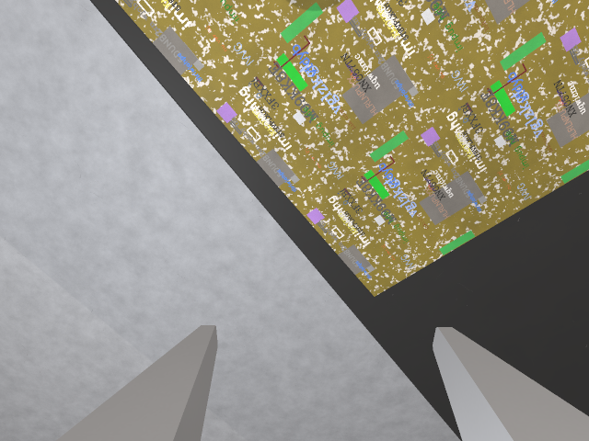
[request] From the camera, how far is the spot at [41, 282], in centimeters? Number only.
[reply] 134.8
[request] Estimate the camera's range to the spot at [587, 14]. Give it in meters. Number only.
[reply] 0.376
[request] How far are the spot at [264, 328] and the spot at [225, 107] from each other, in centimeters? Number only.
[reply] 112.9
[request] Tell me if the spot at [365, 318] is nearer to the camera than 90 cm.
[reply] yes
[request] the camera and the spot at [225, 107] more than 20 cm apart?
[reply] yes
